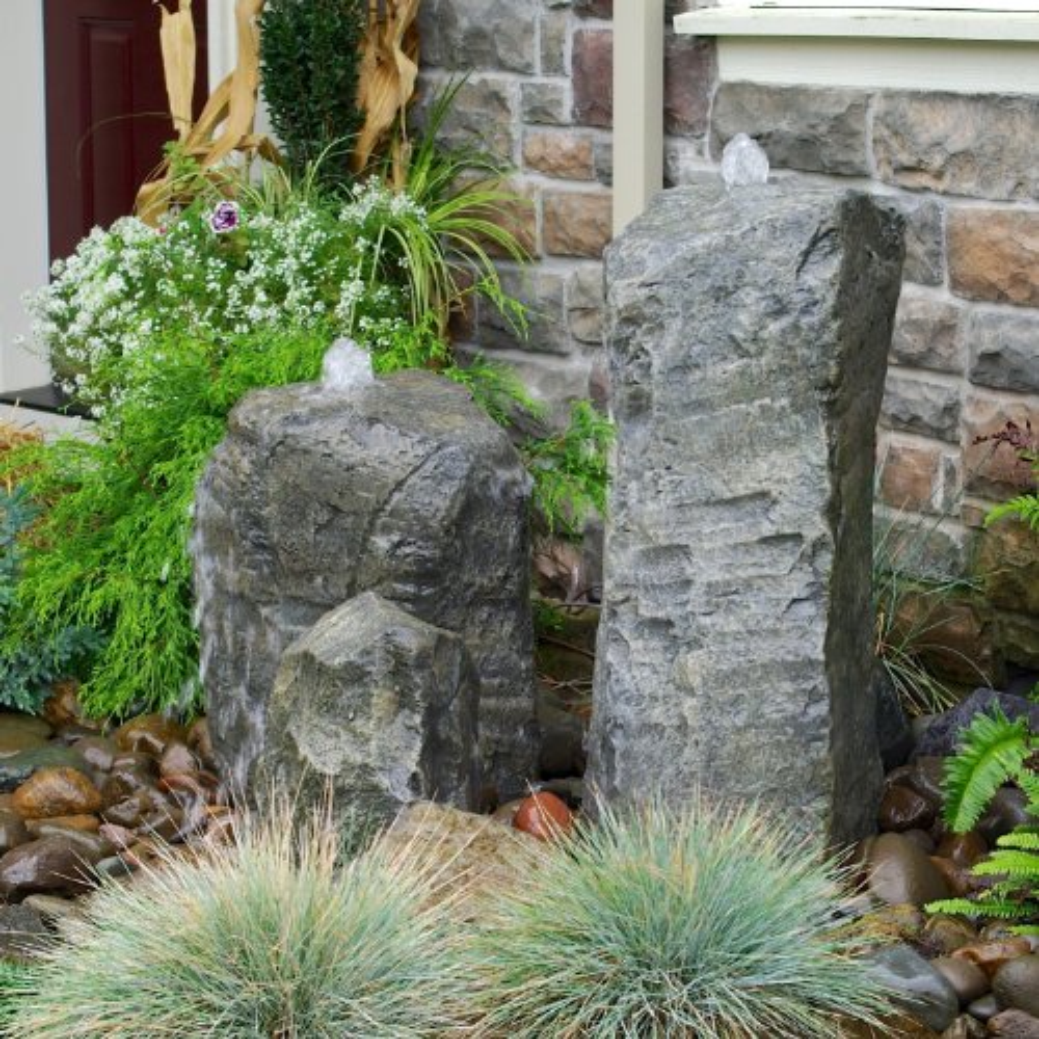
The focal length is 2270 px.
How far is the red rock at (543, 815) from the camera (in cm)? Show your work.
Endpoints: (512, 817), (573, 817)
Actual span ≈ 13.2 cm
Span in pixels = 573 - 512 = 61 px
Distance = focal length * actual span / span in pixels = 2270 * 13.2 / 61 = 491.2 cm
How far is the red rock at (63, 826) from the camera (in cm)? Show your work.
Endpoints: (26, 825), (100, 824)
Actual span ≈ 17.5 cm
Span in pixels = sqrt((100 - 26)^2 + (825 - 824)^2) = 74 px
Distance = focal length * actual span / span in pixels = 2270 * 17.5 / 74 = 536.8 cm
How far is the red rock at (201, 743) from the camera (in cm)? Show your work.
Endpoints: (197, 717), (208, 769)
Actual span ≈ 13.6 cm
Span in pixels = sqrt((208 - 197)^2 + (769 - 717)^2) = 53 px
Distance = focal length * actual span / span in pixels = 2270 * 13.6 / 53 = 582.5 cm
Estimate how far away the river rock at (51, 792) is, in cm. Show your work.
Endpoints: (12, 798), (99, 790)
Actual span ≈ 21.3 cm
Span in pixels = sqrt((99 - 12)^2 + (798 - 790)^2) = 87 px
Distance = focal length * actual span / span in pixels = 2270 * 21.3 / 87 = 555.8 cm
